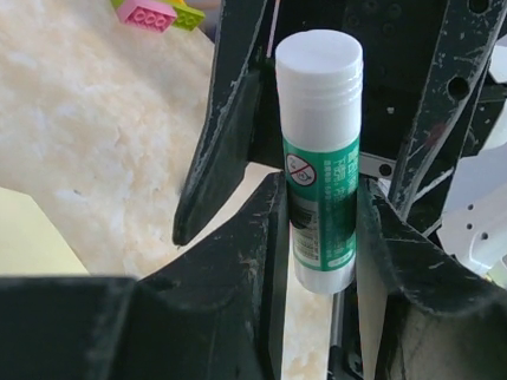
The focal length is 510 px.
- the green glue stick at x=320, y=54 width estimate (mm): 19
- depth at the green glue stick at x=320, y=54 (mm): 116
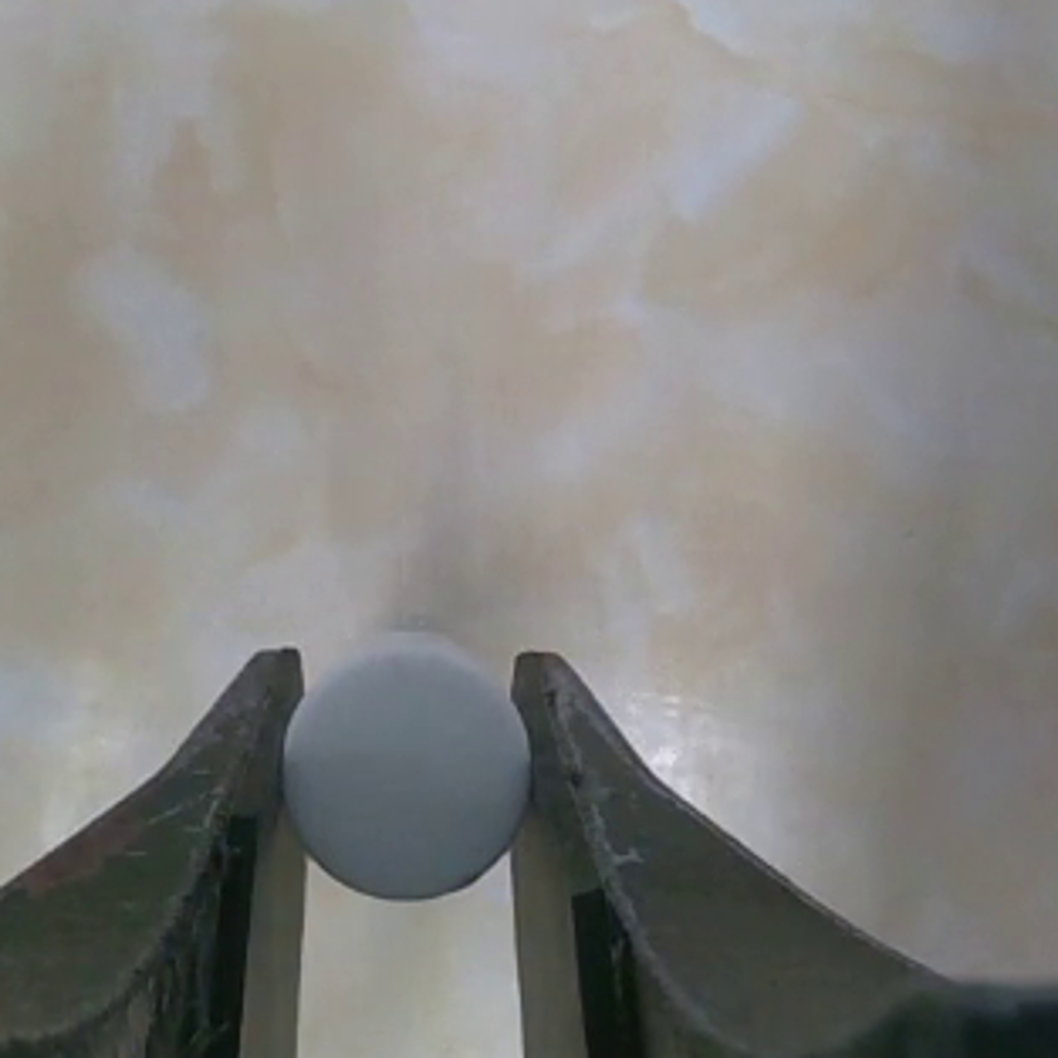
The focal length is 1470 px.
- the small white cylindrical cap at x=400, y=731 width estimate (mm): 19
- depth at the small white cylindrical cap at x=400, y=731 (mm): 112
